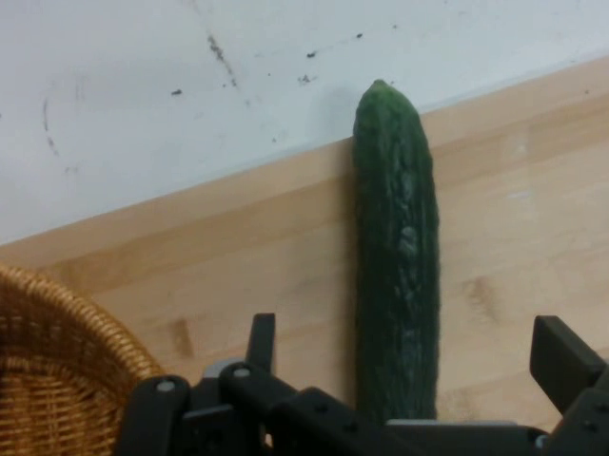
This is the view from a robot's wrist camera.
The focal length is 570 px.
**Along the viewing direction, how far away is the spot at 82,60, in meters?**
0.372 m

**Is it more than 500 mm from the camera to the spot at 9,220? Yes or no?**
No

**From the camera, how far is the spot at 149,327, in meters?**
0.304 m

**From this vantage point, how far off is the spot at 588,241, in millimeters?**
290 mm

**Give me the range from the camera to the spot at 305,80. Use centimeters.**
33.9 cm

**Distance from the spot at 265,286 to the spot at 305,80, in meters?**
0.126 m

